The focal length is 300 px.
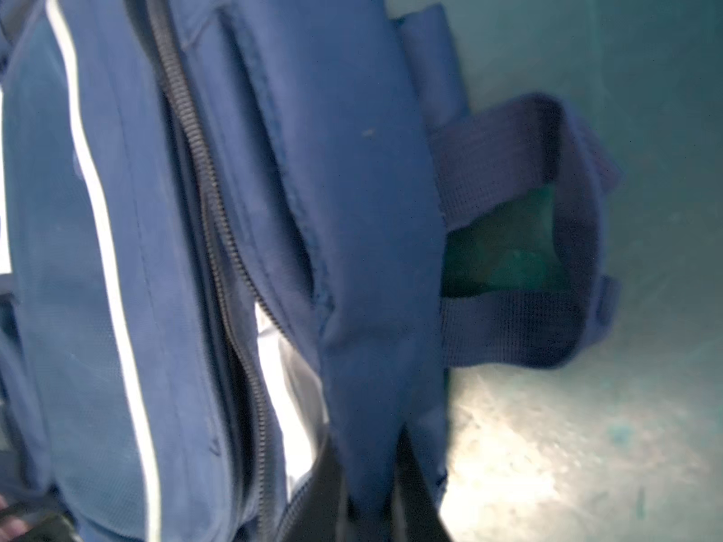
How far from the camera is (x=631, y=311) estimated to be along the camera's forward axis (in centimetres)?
9.1

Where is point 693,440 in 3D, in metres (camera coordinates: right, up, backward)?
(0.093, -0.044, -0.089)

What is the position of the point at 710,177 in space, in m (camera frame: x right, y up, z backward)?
(0.090, 0.023, -0.080)

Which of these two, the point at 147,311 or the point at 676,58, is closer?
the point at 676,58

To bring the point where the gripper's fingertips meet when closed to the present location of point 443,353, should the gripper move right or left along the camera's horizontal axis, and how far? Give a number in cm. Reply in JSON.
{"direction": "right", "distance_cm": 2.9}

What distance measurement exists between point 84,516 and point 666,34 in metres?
0.295

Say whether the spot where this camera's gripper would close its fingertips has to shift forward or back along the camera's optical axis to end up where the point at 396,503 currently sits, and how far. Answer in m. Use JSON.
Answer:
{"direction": "back", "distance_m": 0.037}

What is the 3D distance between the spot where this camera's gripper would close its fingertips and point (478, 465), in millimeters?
52

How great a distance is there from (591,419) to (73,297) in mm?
211

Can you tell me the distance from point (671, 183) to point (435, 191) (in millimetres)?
63

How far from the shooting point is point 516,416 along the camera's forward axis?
0.107 meters

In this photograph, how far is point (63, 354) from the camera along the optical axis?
148 millimetres

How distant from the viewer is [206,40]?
6.7cm

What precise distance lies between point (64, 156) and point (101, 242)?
46 millimetres

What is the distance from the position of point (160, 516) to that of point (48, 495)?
121mm

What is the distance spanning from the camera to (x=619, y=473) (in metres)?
0.097

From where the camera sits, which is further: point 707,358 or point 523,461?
point 523,461

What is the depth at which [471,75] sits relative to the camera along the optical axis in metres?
0.096

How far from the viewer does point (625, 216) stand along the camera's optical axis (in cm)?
8.8

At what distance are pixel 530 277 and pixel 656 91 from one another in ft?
0.180

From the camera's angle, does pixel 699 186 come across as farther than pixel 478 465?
No

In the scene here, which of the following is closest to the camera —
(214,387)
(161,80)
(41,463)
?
(161,80)

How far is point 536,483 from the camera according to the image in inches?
4.22

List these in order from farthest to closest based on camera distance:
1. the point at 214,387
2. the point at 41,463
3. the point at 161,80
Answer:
1. the point at 41,463
2. the point at 214,387
3. the point at 161,80

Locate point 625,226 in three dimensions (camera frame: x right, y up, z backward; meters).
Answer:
(0.075, 0.012, -0.088)

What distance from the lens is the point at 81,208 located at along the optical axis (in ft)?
0.409

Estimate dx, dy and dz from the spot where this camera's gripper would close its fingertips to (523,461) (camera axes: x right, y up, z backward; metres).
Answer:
(0.058, -0.013, -0.011)
